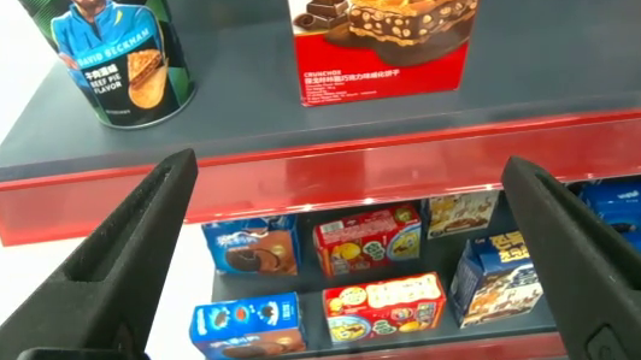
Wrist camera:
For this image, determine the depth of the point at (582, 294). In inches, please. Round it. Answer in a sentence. In camera coordinates, the point at (582, 294) has a depth of 3 in.
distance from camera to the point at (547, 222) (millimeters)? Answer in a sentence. The camera is separated from the point at (547, 222) by 101 mm.
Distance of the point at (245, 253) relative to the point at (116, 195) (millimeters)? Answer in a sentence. From the point at (116, 195) to the point at (245, 253) it is 345 mm.
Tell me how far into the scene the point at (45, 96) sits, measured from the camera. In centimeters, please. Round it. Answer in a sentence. Along the camera's viewing axis, the point at (45, 96) is 27 cm out.
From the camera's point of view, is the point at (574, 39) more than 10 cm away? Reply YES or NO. YES.
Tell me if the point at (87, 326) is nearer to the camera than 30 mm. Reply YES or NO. NO.
